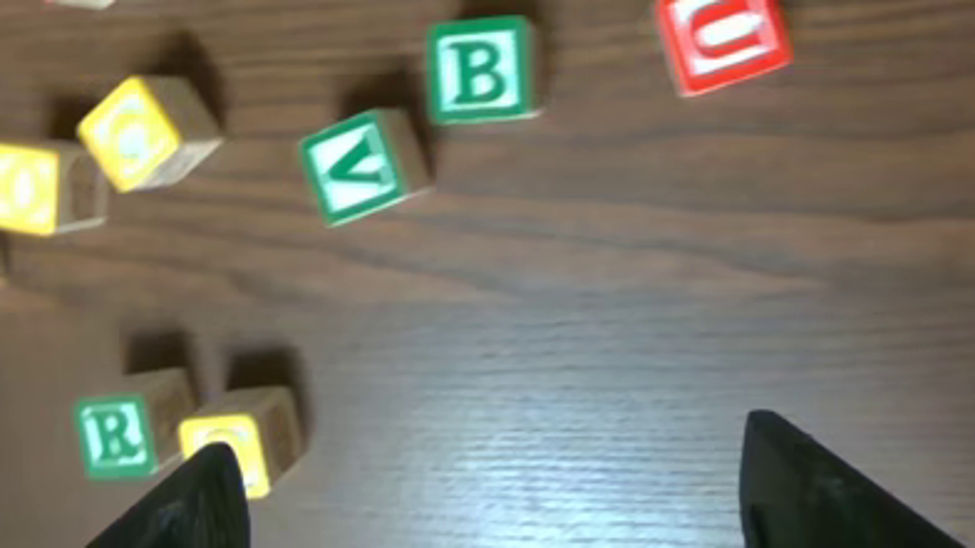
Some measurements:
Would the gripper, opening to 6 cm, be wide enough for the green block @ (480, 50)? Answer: Yes
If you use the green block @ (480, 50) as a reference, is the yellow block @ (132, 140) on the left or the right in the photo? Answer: Left
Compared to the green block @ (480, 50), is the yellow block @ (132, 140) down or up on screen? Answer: Down
